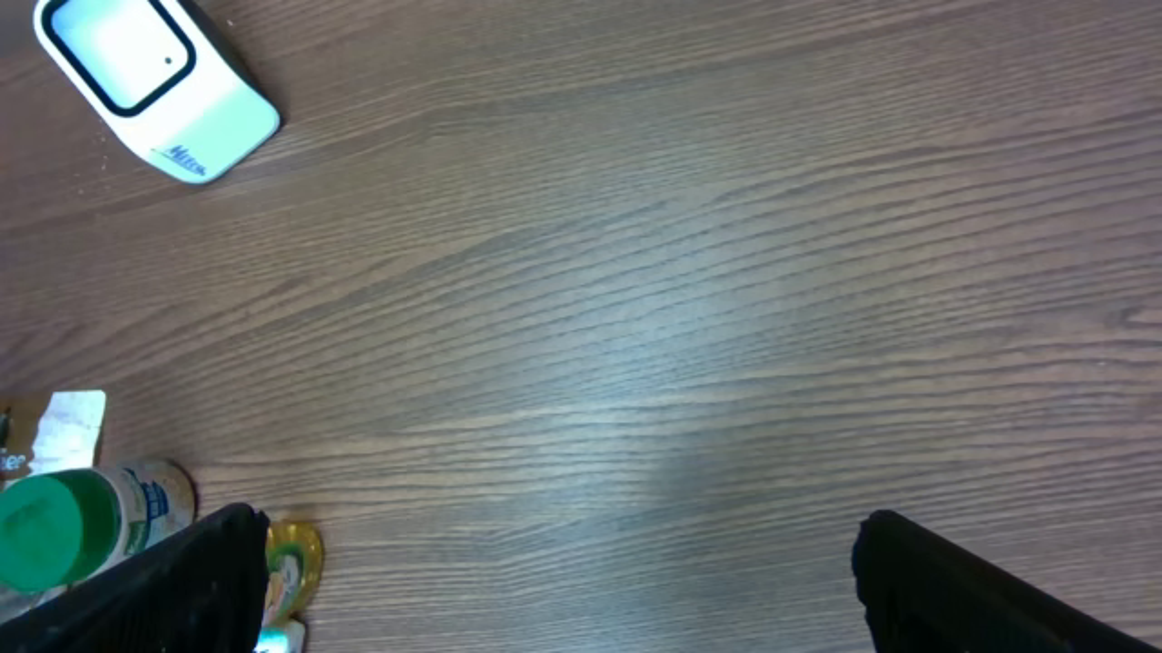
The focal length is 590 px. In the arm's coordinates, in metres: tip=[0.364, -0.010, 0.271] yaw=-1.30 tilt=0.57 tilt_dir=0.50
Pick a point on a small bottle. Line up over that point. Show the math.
Small bottle: at (86, 517)
Where the gripper would land: (642, 433)
Offset right in the image ≈ -0.317 m
Offset up in the image ≈ -0.050 m
Image right, in the arm's axes = (cos(yaw), sin(yaw)) = (cos(-1.30), sin(-1.30)) = (0.267, -0.964)
Image up, in the arm's axes = (-sin(yaw), cos(yaw)) = (0.964, 0.267)
Move = offset right * image right + offset up * image up = -0.317 * (0.267, -0.964) + (-0.050) * (0.964, 0.267) = (-0.133, 0.292) m
Target = tip + move = (0.364, -0.010) + (-0.133, 0.292) = (0.231, 0.282) m
Distance to move = sqrt((-0.133)^2 + 0.292^2) = 0.321 m
Lined up already (within 0.02 m)? 0.321 >= 0.02, so no
